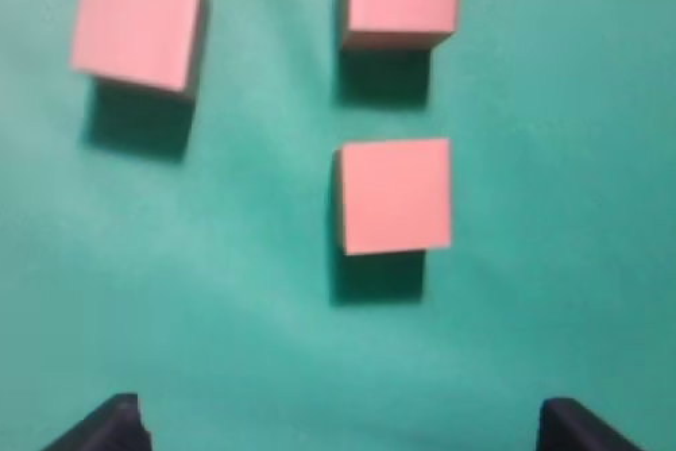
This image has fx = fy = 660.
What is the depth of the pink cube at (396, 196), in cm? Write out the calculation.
Physical size ≈ 3.2 cm
Opposite edges: (338, 200), (451, 193)
Size in pixels = √((451 - 338)² + (200 - 193)²) = 113 px
Distance from the camera = focal length · physical size / size in pixels = 660 · 3.2 / 113 = 18.7 cm
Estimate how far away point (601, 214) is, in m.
0.22
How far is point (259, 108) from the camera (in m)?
0.21
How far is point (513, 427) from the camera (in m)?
0.23
